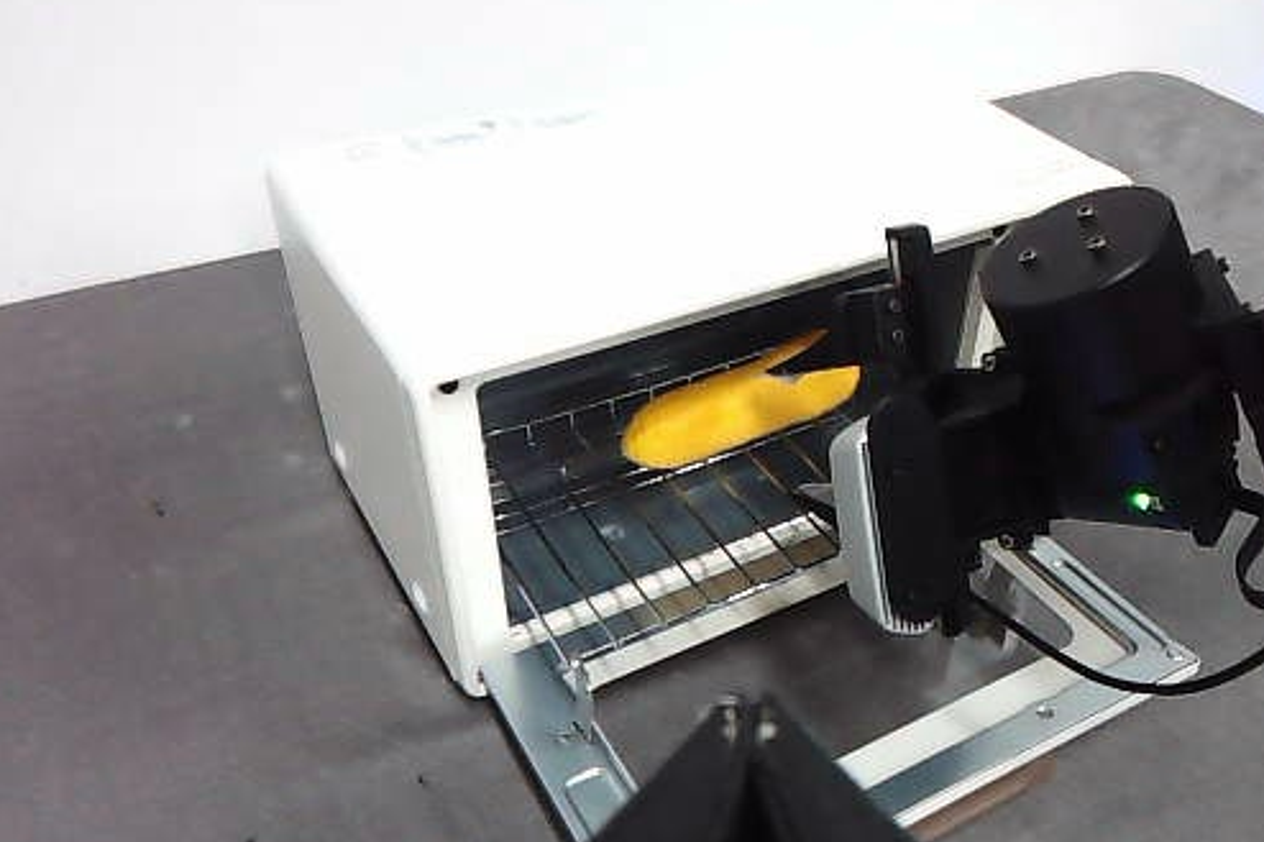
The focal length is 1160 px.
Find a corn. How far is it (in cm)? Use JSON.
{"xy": [730, 410], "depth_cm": 51.6}
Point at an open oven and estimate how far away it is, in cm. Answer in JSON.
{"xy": [395, 318], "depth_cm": 43.5}
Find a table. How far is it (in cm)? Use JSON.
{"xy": [144, 597], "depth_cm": 59.2}
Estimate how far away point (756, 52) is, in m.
0.965
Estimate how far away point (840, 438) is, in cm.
38.9
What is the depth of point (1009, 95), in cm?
112.6
